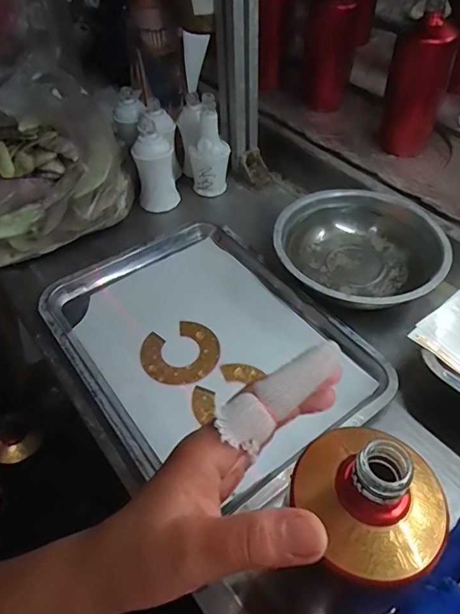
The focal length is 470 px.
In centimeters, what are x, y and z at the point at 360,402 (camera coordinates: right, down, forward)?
(12.8, 9.4, 46.3)

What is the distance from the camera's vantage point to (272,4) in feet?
2.642

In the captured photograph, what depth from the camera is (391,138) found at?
2.380 feet

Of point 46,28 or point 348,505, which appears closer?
point 348,505

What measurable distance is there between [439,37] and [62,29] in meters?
0.604

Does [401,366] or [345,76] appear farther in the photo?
[345,76]

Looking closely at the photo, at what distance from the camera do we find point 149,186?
656mm

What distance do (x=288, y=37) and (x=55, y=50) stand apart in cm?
40.4

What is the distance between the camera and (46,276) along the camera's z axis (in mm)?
649

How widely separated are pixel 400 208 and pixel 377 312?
152 millimetres

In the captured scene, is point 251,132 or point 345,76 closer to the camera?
point 251,132

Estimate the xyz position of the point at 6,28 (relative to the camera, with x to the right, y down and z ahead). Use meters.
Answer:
(-0.306, -0.382, 0.645)

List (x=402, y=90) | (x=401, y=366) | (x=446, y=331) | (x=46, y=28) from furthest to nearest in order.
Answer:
1. (x=46, y=28)
2. (x=402, y=90)
3. (x=401, y=366)
4. (x=446, y=331)

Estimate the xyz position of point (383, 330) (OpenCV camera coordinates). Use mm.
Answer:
(173, 27, 531)

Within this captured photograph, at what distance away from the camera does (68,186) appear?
1.944 feet

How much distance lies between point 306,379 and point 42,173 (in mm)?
504

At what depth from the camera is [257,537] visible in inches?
7.43

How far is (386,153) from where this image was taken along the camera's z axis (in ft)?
2.423

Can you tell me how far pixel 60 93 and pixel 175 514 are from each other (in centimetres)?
67.3

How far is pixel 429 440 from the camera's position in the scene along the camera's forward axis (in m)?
0.462

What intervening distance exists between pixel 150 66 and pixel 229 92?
13.1cm

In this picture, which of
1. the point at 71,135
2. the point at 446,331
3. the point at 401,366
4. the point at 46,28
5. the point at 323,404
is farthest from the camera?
the point at 46,28

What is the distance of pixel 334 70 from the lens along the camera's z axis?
2.567ft
